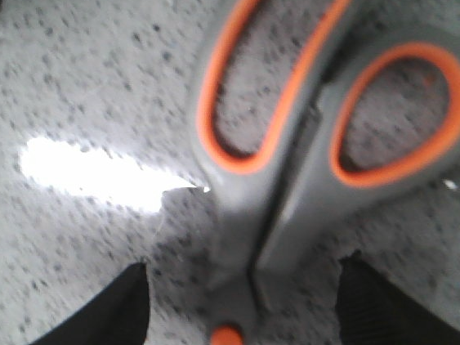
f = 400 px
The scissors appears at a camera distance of 13 cm.
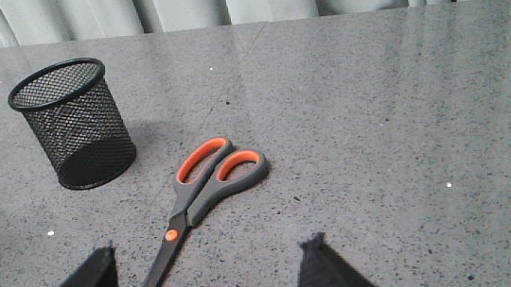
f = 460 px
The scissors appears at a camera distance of 38 cm.
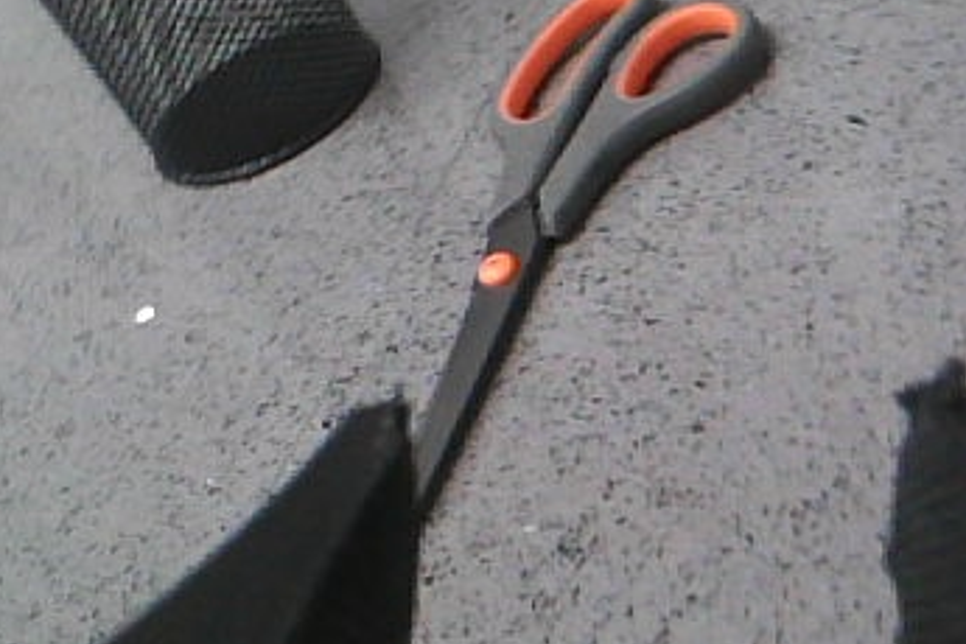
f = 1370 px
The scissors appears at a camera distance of 38 cm.
